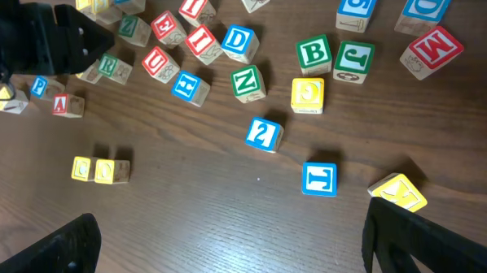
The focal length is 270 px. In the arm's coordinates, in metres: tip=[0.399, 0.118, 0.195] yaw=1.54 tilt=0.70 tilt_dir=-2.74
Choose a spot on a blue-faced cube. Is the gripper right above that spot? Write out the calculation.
Blue-faced cube: at (265, 130)
Spot straight below the gripper: (288, 199)
Offset right in the picture ≈ -0.017 m
Offset up in the picture ≈ 0.071 m
Picture right, in the arm's axes = (cos(yaw), sin(yaw)) = (cos(1.54), sin(1.54)) = (0.031, 1.000)
Picture up, in the arm's axes = (-sin(yaw), cos(yaw)) = (-1.000, 0.031)
Move = offset right · picture right + offset up · picture up = -0.017 · (0.031, 1.000) + 0.071 · (-1.000, 0.031) = (-0.072, -0.015) m
Goal = tip + move = (0.399, 0.118) + (-0.072, -0.015) = (0.327, 0.103) m
Length of the move = √((-0.072)² + (-0.015)²) = 0.074 m
Lined up (within 0.02 m)? 0.074 ≥ 0.02, so no
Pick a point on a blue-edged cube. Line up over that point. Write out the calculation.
Blue-edged cube: at (319, 172)
Spot straight below the gripper: (288, 199)
Offset right in the picture ≈ 0.032 m
Offset up in the picture ≈ 0.027 m
Picture right, in the arm's axes = (cos(yaw), sin(yaw)) = (cos(1.54), sin(1.54)) = (0.031, 1.000)
Picture up, in the arm's axes = (-sin(yaw), cos(yaw)) = (-1.000, 0.031)
Move = offset right · picture right + offset up · picture up = 0.032 · (0.031, 1.000) + 0.027 · (-1.000, 0.031) = (-0.026, 0.033) m
Goal = tip + move = (0.399, 0.118) + (-0.026, 0.033) = (0.373, 0.151) m
Length of the move = √((-0.026)² + 0.033²) = 0.042 m
Lined up before moving (within 0.02 m)? 0.042 ≥ 0.02, so no
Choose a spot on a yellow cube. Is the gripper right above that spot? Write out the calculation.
Yellow cube: at (306, 87)
Spot straight below the gripper: (288, 199)
Offset right in the picture ≈ 0.026 m
Offset up in the picture ≈ 0.110 m
Picture right, in the arm's axes = (cos(yaw), sin(yaw)) = (cos(1.54), sin(1.54)) = (0.031, 1.000)
Picture up, in the arm's axes = (-sin(yaw), cos(yaw)) = (-1.000, 0.031)
Move = offset right · picture right + offset up · picture up = 0.026 · (0.031, 1.000) + 0.110 · (-1.000, 0.031) = (-0.109, 0.029) m
Goal = tip + move = (0.399, 0.118) + (-0.109, 0.029) = (0.290, 0.147) m
Length of the move = √((-0.109)² + 0.029²) = 0.113 m
Lined up (within 0.02 m)? 0.113 ≥ 0.02, so no
